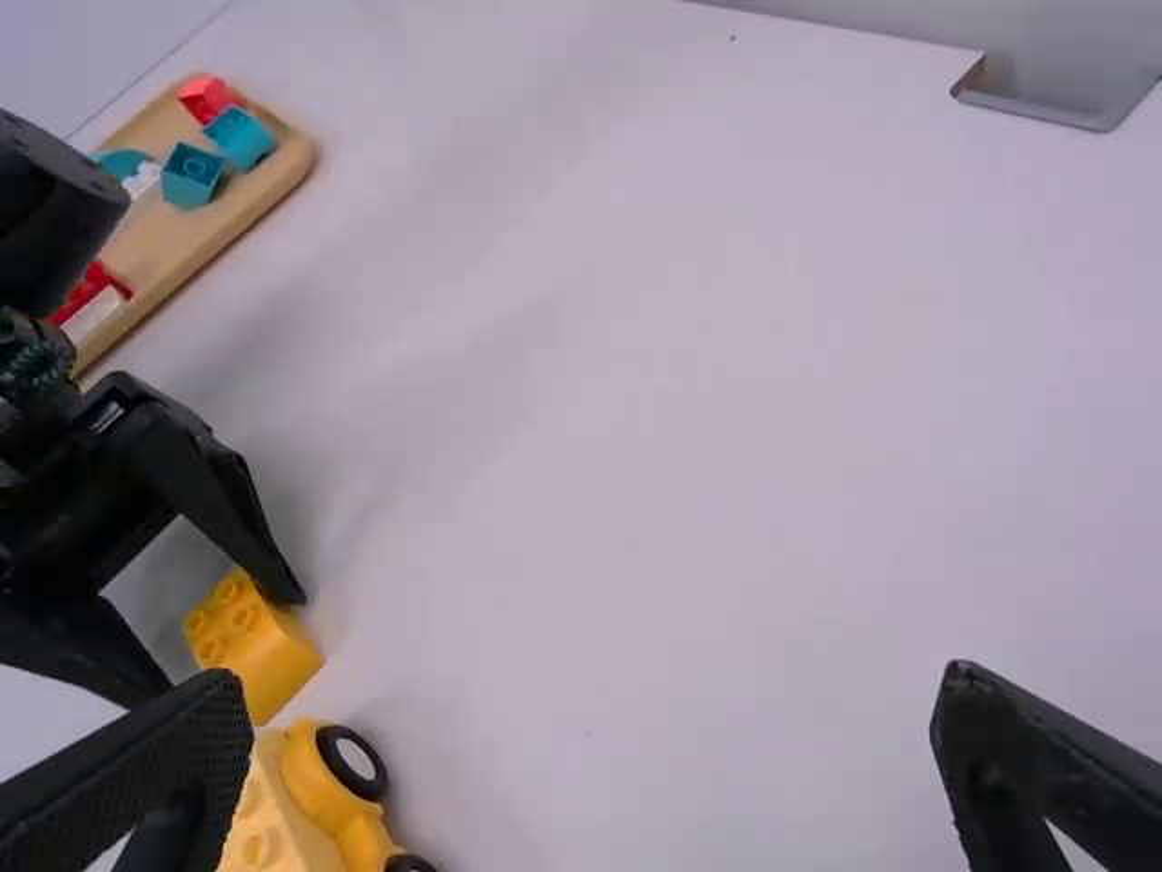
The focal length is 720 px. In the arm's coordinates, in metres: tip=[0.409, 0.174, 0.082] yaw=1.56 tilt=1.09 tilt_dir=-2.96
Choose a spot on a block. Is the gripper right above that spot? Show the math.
Block: pixel (251, 636)
Spot straight below the gripper: (748, 818)
Gap right in the image ≈ -0.167 m
Gap up in the image ≈ 0.062 m
Image right, in the arm's axes = (cos(yaw), sin(yaw)) = (cos(1.56), sin(1.56)) = (0.011, 1.000)
Image up, in the arm's axes = (-sin(yaw), cos(yaw)) = (-1.000, 0.011)
Move = gap right × image right + gap up × image up = -0.167 × (0.011, 1.000) + 0.062 × (-1.000, 0.011) = (-0.064, -0.166) m
Goal = tip + move = (0.409, 0.174) + (-0.064, -0.166) = (0.345, 0.008) m
Length of the move = √((-0.064)² + (-0.166)²) = 0.178 m
Lined up (within 0.02 m)? 0.178 ≥ 0.02, so no
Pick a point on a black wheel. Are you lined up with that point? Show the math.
Black wheel: pixel (349, 754)
Spot straight below the gripper: (748, 818)
Gap right in the image ≈ -0.118 m
Gap up in the image ≈ 0.021 m
Image right, in the arm's axes = (cos(yaw), sin(yaw)) = (cos(1.56), sin(1.56)) = (0.011, 1.000)
Image up, in the arm's axes = (-sin(yaw), cos(yaw)) = (-1.000, 0.011)
Move = gap right × image right + gap up × image up = -0.118 × (0.011, 1.000) + 0.021 × (-1.000, 0.011) = (-0.022, -0.118) m
Goal = tip + move = (0.409, 0.174) + (-0.022, -0.118) = (0.387, 0.056) m
Length of the move = √((-0.022)² + (-0.118)²) = 0.120 m
Lined up (within 0.02 m)? 0.120 ≥ 0.02, so no
